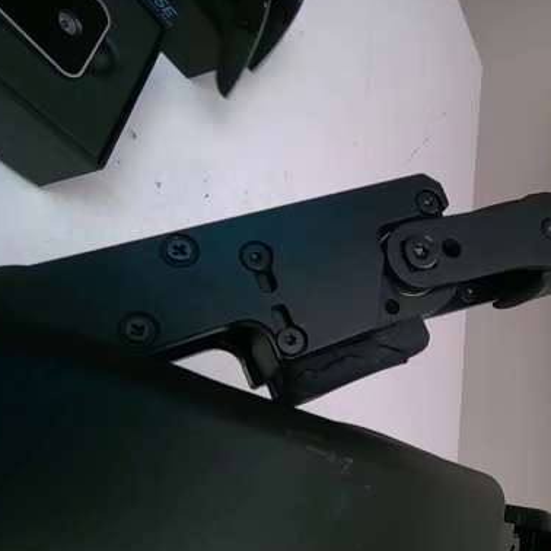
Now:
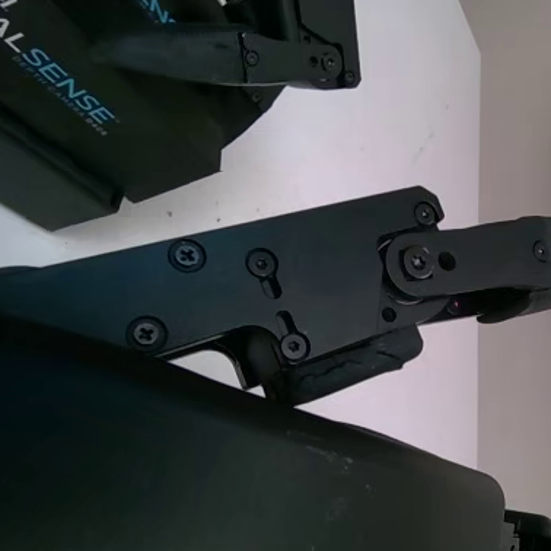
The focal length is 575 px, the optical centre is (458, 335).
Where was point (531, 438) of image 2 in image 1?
[515, 440]
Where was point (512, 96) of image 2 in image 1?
[513, 107]
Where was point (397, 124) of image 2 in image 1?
[393, 124]
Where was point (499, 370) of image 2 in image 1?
[487, 373]
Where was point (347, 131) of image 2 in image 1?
[342, 125]
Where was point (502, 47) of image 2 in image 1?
[506, 59]
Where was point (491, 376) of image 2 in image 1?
[480, 378]
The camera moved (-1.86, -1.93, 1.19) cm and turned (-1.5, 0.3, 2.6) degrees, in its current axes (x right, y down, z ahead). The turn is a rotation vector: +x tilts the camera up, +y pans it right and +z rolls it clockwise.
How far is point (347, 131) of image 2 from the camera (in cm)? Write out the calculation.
Same point in image 1: (342, 125)
Lens distortion: small
Corrected for the turn = (342, 125) rotated by (1.5, -0.3, -2.6) degrees = (328, 113)
Disparity in x = 328 − 347 = -19 px
Pixels from centre = 328 − 458 = -130 px
Depth = (focal length × move right − pixels from centre × move ahead) ÷ disparity = (575 × (-1.86) − (-130) × 1.19) ÷ (-19) = (-1069.5 − (-154.7)) ÷ (-19) = -914.8 ÷ (-19) = 48.1 cm
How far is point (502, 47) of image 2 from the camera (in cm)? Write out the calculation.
Same point in image 1: (506, 59)
Lens distortion: small
Corrected for the turn = (506, 59) rotated by (1.5, -0.3, -2.6) degrees = (491, 38)
Disparity in x = 491 − 502 = -11 px
Pixels from centre = 491 − 458 = 33 px
Depth = (focal length × move right − pixels from centre × move ahead) ÷ disparity = (575 × (-1.86) − 33 × 1.19) ÷ (-11) = (-1069.5 − 39.27) ÷ (-11) = -1108.77 ÷ (-11) = 100.8 cm
